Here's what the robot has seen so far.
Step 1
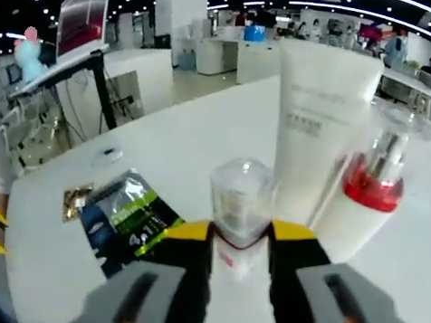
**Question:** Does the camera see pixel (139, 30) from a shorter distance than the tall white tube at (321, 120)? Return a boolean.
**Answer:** False

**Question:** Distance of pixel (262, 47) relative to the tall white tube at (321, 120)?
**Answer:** About 2.68 meters apart.

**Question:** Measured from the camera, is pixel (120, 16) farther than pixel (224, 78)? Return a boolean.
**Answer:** True

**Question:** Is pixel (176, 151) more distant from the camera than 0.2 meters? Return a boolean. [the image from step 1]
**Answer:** True

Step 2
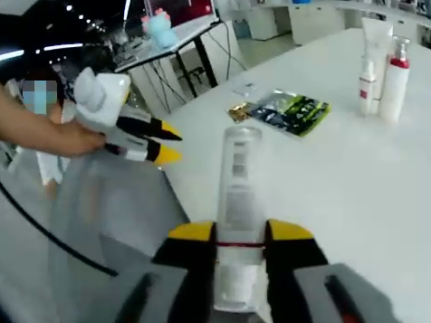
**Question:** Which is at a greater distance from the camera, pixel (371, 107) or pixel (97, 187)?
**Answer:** Pixel (371, 107) is deeper.

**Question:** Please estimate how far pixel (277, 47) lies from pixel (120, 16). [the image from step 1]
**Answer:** Straight line: 4.84 meters.

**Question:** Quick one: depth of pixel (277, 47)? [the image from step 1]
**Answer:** Somewhere near 2.09 meters.

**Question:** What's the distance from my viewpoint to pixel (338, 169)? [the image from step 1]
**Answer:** Close to 0.09 meters.

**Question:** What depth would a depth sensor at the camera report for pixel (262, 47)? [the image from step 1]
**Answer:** Maybe 2.21 meters.

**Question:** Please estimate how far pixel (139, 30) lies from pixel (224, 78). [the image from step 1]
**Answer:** Around 3.48 meters.

